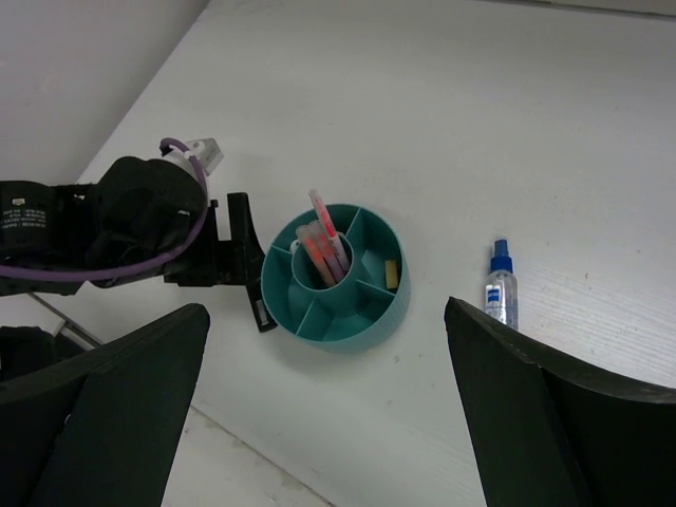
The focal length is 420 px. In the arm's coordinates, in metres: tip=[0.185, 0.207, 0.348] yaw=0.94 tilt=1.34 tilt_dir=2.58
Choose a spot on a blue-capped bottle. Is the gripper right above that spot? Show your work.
Blue-capped bottle: at (501, 303)
Where the gripper would land: (422, 408)
Offset right in the image ≈ 0.091 m
Offset up in the image ≈ 0.094 m
Image right, in the arm's axes = (cos(yaw), sin(yaw)) = (cos(0.94), sin(0.94)) = (0.590, 0.808)
Image up, in the arm's axes = (-sin(yaw), cos(yaw)) = (-0.808, 0.590)
Move = offset right × image right + offset up × image up = 0.091 × (0.590, 0.808) + 0.094 × (-0.808, 0.590) = (-0.022, 0.129) m
New position = tip + move = (0.185, 0.207) + (-0.022, 0.129) = (0.163, 0.336) m
Length of the move = √((-0.022)² + 0.129²) = 0.131 m
Lined up (within 0.02 m)? 0.131 ≥ 0.02, so no
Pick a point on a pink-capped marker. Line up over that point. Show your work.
Pink-capped marker: at (320, 208)
Where the gripper would land: (422, 408)
Offset right in the image ≈ -0.059 m
Offset up in the image ≈ 0.156 m
Image right, in the arm's axes = (cos(yaw), sin(yaw)) = (cos(0.94), sin(0.94)) = (0.590, 0.808)
Image up, in the arm's axes = (-sin(yaw), cos(yaw)) = (-0.808, 0.590)
Move = offset right × image right + offset up × image up = -0.059 × (0.590, 0.808) + 0.156 × (-0.808, 0.590) = (-0.161, 0.044) m
New position = tip + move = (0.185, 0.207) + (-0.161, 0.044) = (0.024, 0.251) m
Length of the move = √((-0.161)² + 0.044²) = 0.167 m
Lined up before the move (within 0.02 m)? 0.167 ≥ 0.02, so no
